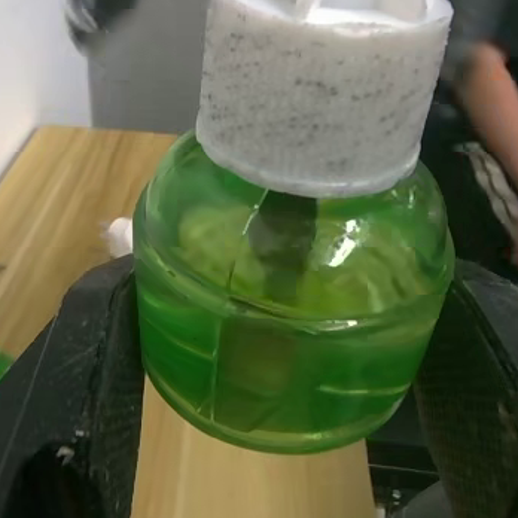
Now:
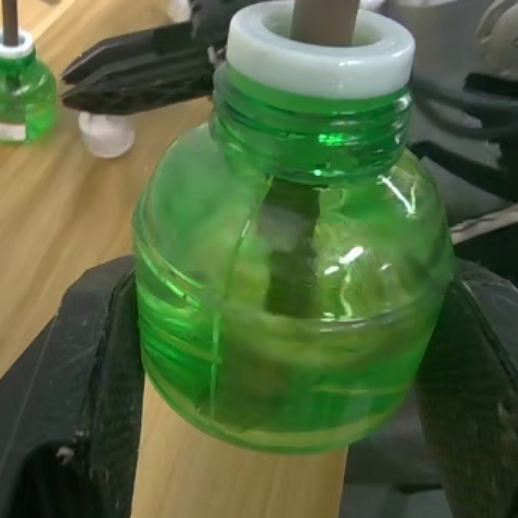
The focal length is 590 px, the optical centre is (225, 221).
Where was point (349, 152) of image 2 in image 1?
moved
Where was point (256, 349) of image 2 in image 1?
moved
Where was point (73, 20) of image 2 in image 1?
[23, 282]
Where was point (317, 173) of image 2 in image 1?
moved
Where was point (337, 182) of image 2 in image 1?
moved
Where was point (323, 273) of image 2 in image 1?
moved
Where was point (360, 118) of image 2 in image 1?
moved
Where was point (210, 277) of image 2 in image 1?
moved
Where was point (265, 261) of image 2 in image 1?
moved
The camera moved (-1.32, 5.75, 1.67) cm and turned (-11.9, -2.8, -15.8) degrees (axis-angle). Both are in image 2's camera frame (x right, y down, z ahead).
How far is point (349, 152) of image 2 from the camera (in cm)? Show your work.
Match in image 1: it moved, so can't triangulate
Estimated depth ≈ 6.4 cm
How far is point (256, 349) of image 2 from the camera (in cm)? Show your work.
Match in image 1: it moved, so can't triangulate
Estimated depth ≈ 7.1 cm
